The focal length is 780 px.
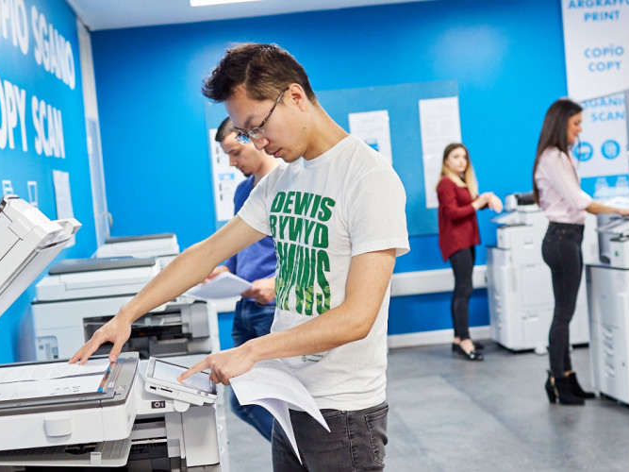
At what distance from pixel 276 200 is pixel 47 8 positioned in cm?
320

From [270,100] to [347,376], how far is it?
545 millimetres

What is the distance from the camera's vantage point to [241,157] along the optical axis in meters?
2.73

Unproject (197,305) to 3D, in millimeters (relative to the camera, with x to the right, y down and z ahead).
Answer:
(-448, 266, 2976)

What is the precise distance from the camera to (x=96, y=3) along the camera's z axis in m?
5.03

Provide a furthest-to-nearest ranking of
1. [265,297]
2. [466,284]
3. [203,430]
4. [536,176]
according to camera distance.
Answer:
[466,284]
[536,176]
[265,297]
[203,430]

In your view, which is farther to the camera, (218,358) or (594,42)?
(594,42)

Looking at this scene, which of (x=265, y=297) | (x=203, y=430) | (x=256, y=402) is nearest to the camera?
(x=256, y=402)

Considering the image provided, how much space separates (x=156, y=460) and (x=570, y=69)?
558 cm

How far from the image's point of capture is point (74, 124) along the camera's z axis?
4.86 metres

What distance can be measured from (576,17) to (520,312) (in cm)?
241

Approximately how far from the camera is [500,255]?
19.0 ft

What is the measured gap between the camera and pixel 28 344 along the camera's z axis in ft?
10.8

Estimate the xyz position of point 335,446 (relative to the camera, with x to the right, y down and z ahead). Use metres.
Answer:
(0.04, 0.41, 1.52)

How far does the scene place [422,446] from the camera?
380 cm

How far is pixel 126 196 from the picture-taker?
6054 millimetres

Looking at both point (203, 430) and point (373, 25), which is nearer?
point (203, 430)

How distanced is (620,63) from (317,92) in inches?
94.3

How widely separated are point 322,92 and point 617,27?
235 centimetres

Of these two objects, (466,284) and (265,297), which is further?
(466,284)

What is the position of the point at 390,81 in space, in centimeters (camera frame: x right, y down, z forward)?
(59, -120, 621)

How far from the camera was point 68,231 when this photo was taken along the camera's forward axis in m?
1.39

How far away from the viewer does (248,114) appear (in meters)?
1.51
